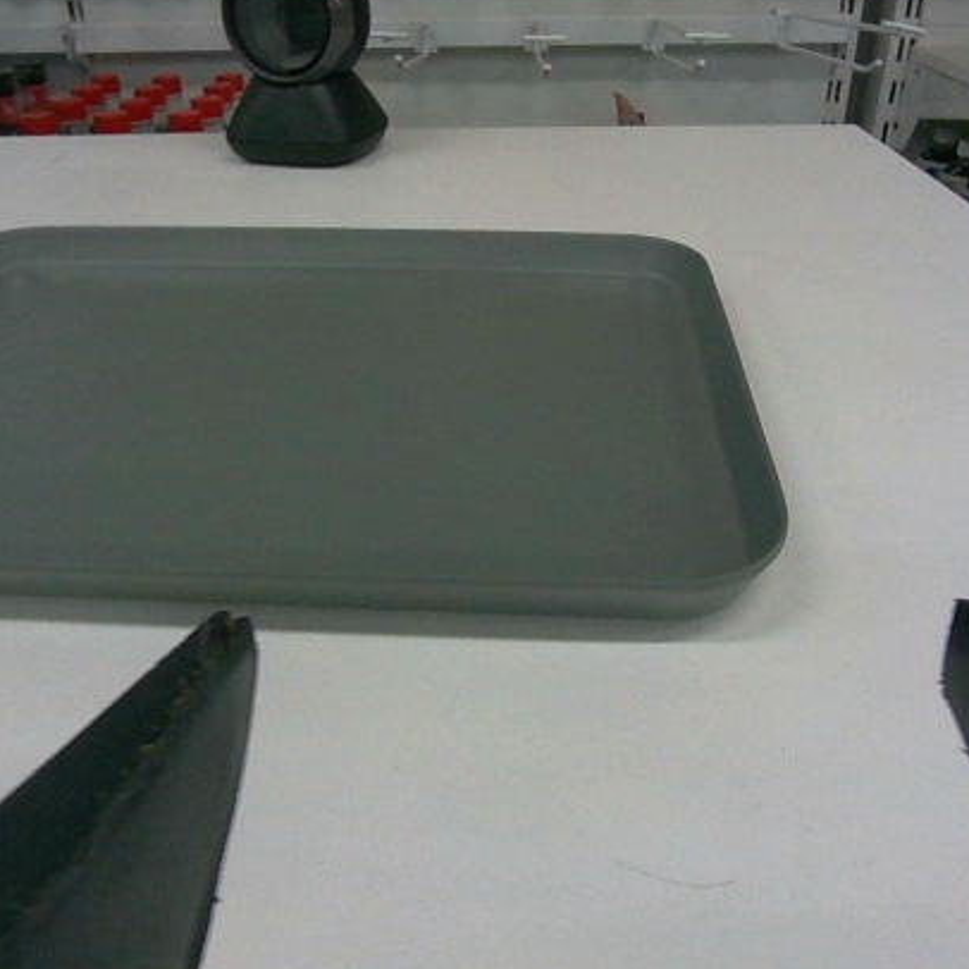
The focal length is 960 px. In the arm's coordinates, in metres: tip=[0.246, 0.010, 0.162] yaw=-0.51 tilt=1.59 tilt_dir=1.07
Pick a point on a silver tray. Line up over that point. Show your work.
Silver tray: pixel (258, 416)
Spot straight below the gripper: below the picture
Offset right in the picture ≈ -0.104 m
Offset up in the picture ≈ 0.226 m
Picture right, in the arm's axes = (cos(yaw), sin(yaw)) = (cos(-0.51), sin(-0.51)) = (0.873, -0.488)
Picture up, in the arm's axes = (-sin(yaw), cos(yaw)) = (0.488, 0.873)
Move = offset right × picture right + offset up × picture up = -0.104 × (0.873, -0.488) + 0.226 × (0.488, 0.873) = (0.019, 0.248) m
New position = tip + move = (0.246, 0.010) + (0.019, 0.248) = (0.265, 0.258) m
Length of the move = √(0.019² + 0.248²) = 0.249 m
Lined up to begin with (within 0.02 m)? 0.249 ≥ 0.02, so no
